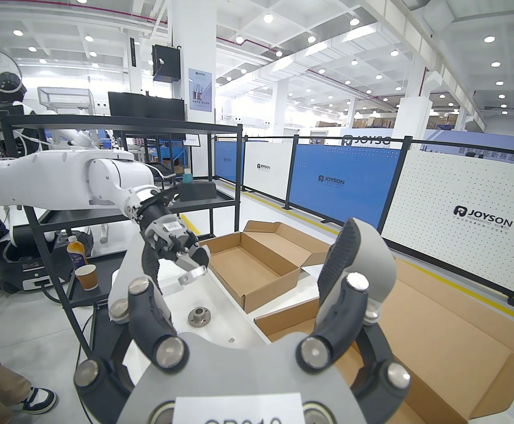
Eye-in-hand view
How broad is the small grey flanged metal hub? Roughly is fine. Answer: 5 cm.
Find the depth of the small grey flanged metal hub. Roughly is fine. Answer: 44 cm.
